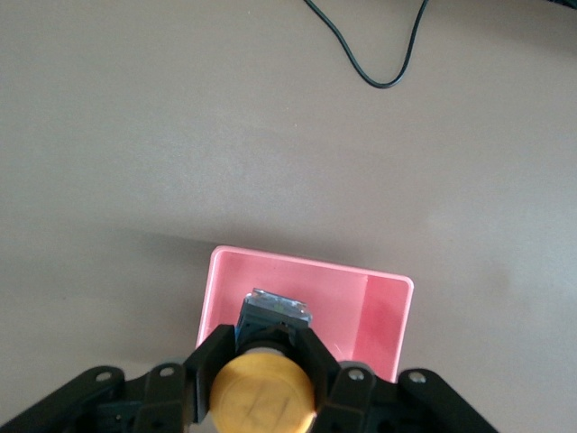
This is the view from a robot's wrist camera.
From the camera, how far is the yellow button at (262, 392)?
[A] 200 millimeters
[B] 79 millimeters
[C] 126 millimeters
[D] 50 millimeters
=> [C]
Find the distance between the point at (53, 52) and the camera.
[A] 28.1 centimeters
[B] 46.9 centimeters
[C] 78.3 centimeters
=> [A]
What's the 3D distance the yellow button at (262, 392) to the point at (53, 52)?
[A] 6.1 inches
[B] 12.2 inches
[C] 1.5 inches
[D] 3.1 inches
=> [B]
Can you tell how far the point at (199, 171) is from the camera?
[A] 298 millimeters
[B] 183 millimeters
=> [A]
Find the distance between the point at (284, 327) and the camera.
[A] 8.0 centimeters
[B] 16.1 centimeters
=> [B]
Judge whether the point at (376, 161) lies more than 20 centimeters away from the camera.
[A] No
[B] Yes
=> [B]
